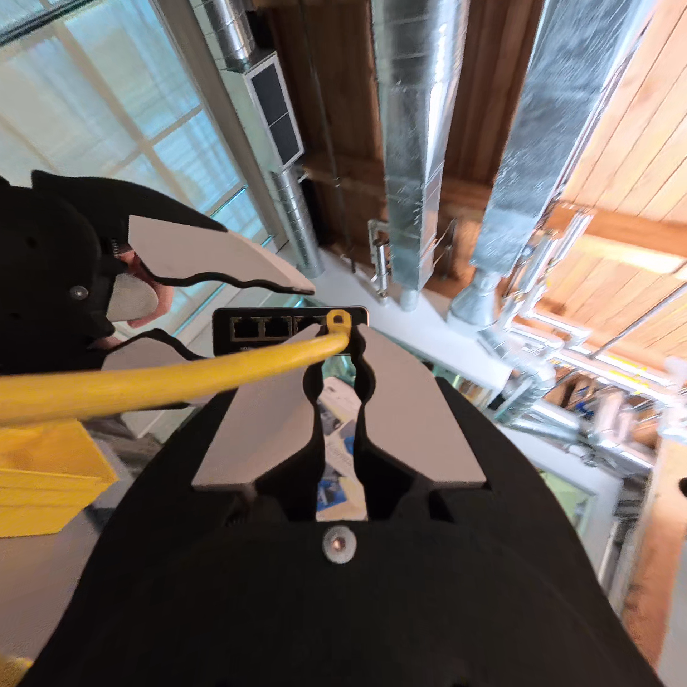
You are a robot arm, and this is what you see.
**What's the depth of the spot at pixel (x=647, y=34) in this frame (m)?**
1.39 m

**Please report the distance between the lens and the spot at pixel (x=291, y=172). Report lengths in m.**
2.71 m

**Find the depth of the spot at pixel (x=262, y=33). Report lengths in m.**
2.36 m

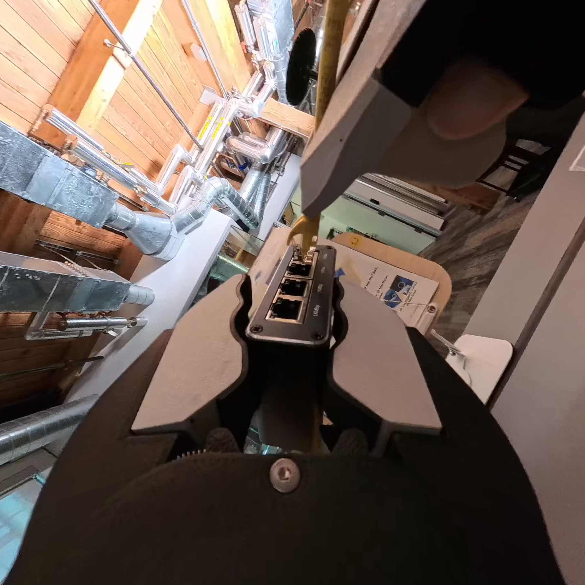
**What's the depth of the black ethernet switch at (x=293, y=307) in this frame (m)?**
0.10 m

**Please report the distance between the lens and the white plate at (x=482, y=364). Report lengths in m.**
0.44 m

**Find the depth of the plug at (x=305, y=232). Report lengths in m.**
0.12 m

